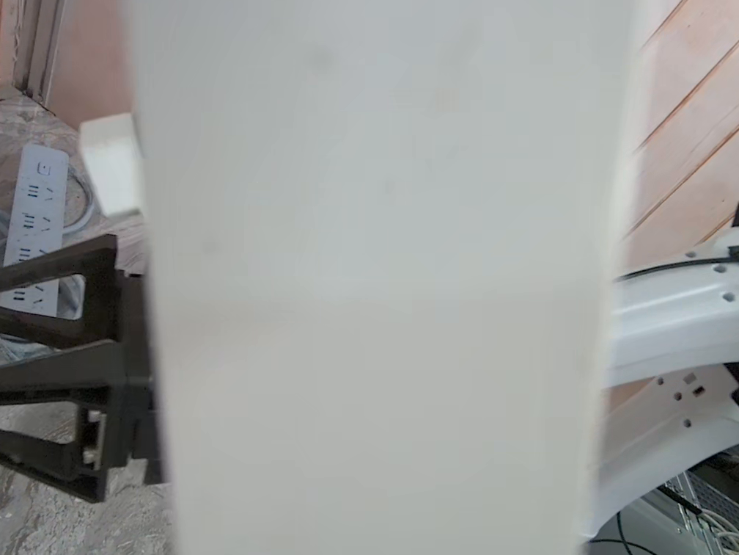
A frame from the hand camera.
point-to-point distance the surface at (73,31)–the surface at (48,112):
4 in.
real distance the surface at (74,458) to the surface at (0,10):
25 in.
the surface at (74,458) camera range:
8 in.
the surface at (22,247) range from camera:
18 in.
